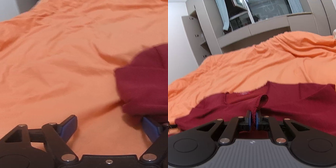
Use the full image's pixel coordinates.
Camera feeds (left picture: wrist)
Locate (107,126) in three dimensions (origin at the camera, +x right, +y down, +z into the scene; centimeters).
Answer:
(2.9, 5.5, 16.8)

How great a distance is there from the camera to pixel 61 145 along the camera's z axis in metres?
0.075

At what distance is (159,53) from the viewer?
0.245 m

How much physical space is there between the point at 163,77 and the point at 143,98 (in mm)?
72

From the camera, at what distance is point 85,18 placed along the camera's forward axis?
2.044ft

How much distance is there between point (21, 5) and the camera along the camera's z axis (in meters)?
1.513

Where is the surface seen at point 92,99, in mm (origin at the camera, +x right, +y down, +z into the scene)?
(14, 25, 217)

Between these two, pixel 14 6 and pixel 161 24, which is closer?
pixel 161 24

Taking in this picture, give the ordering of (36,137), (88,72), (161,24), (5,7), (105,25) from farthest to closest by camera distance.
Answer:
(5,7), (105,25), (161,24), (88,72), (36,137)

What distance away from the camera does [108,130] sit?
0.162 meters

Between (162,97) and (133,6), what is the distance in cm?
60.7

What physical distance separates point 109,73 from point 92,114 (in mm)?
113

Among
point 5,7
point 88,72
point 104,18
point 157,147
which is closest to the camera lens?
point 157,147

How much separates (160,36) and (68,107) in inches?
12.43

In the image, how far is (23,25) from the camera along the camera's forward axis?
0.650 m

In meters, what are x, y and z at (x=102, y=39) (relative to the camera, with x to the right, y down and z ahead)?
(0.050, -0.130, 0.386)

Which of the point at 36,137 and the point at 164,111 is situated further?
the point at 164,111

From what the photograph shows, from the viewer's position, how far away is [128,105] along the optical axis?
0.535 feet

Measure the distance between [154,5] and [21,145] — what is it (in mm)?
739

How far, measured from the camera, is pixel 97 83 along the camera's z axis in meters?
0.259

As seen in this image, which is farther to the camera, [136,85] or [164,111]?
[136,85]

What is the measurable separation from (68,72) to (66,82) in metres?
0.036

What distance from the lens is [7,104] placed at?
25.8 cm
